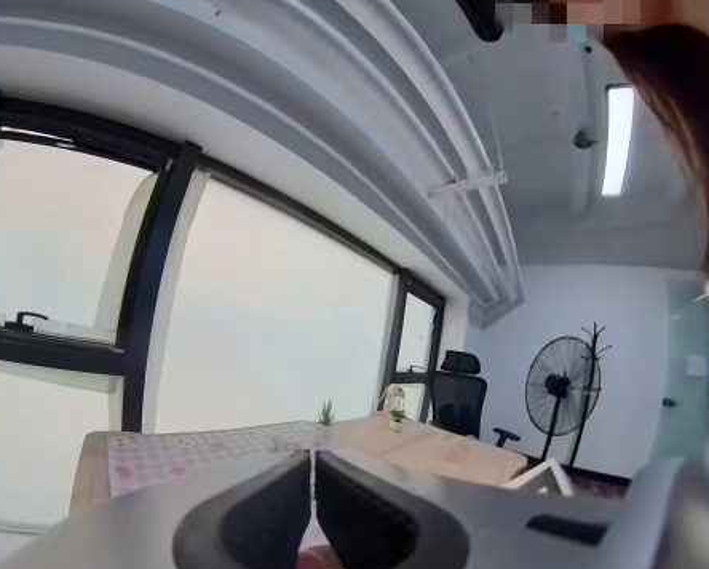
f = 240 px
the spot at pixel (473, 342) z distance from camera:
287.0 cm
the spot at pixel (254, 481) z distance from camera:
5.8 cm
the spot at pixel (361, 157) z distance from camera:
119.3 cm
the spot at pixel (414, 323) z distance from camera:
226.9 cm
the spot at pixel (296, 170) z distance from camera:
99.4 cm
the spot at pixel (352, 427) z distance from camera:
90.8 cm
